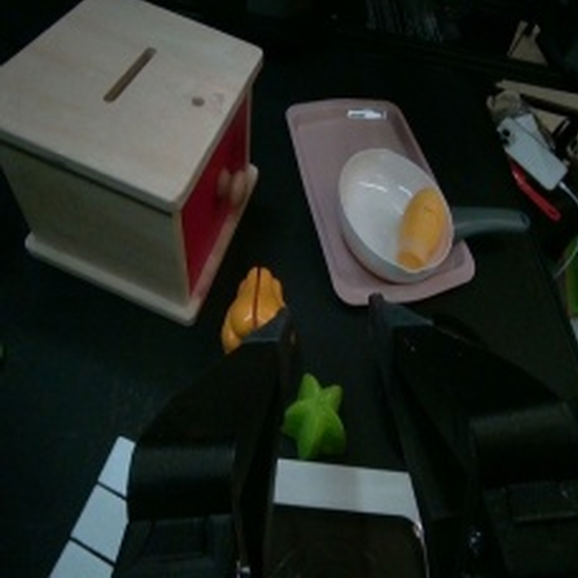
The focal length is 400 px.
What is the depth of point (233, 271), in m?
0.331
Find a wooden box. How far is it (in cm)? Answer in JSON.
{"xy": [140, 135], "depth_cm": 23.4}
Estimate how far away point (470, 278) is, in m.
0.373
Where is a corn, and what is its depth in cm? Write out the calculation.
Pixel: (427, 233)
Endpoints: (400, 225), (445, 232)
Apparent size = √((445 − 400)² + (232 − 225)²) = 46 px
True size ≈ 4.0 cm
Depth = focal length × true size ÷ apparent size = 400 × 4.0 ÷ 46 = 34.8 cm
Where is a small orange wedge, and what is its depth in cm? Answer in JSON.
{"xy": [251, 311], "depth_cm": 27.1}
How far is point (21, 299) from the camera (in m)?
0.286
